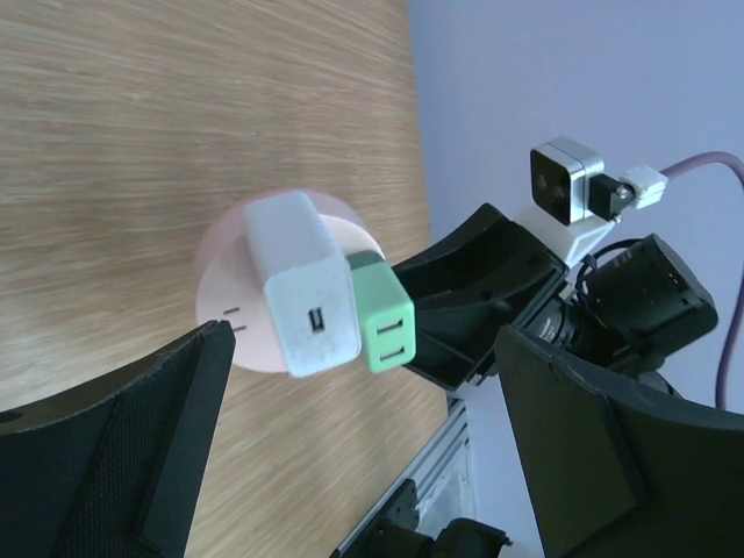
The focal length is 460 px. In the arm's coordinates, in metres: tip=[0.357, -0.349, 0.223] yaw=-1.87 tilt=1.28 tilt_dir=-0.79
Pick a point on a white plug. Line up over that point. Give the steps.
White plug: pixel (297, 285)
Going straight down, the gripper lands at: (285, 337)
Offset right in the picture ~ -0.006 m, ignoring height (the point only appears right of the landing spot because of the viewpoint)
Offset up in the picture ~ 0.018 m
Picture right, in the arm's axes = (cos(yaw), sin(yaw)) = (cos(-1.87), sin(-1.87)) = (-0.295, -0.956)
Picture up, in the arm's axes = (-sin(yaw), cos(yaw)) = (0.956, -0.295)
Move = offset right * picture right + offset up * picture up = -0.006 * (-0.295, -0.956) + 0.018 * (0.956, -0.295) = (0.019, 0.000) m
Goal = tip + move = (0.357, -0.349) + (0.019, 0.000) = (0.376, -0.349) m
Length of the move = sqrt(0.019**2 + 0.000**2) = 0.019 m
Already lined up (within 0.02 m)? 0.019 < 0.02, so yes
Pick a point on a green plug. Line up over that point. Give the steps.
Green plug: pixel (390, 319)
Going straight down, the gripper lands at: (285, 337)
Offset right in the picture ~ 0.045 m
Offset up in the picture ~ 0.009 m
Picture right, in the arm's axes = (cos(yaw), sin(yaw)) = (cos(-1.87), sin(-1.87)) = (-0.295, -0.956)
Picture up, in the arm's axes = (-sin(yaw), cos(yaw)) = (0.956, -0.295)
Move = offset right * picture right + offset up * picture up = 0.045 * (-0.295, -0.956) + 0.009 * (0.956, -0.295) = (-0.005, -0.046) m
Goal = tip + move = (0.357, -0.349) + (-0.005, -0.046) = (0.352, -0.395) m
Length of the move = sqrt((-0.005)**2 + (-0.046)**2) = 0.046 m
Already lined up (within 0.02 m)? 0.046 >= 0.02, so no
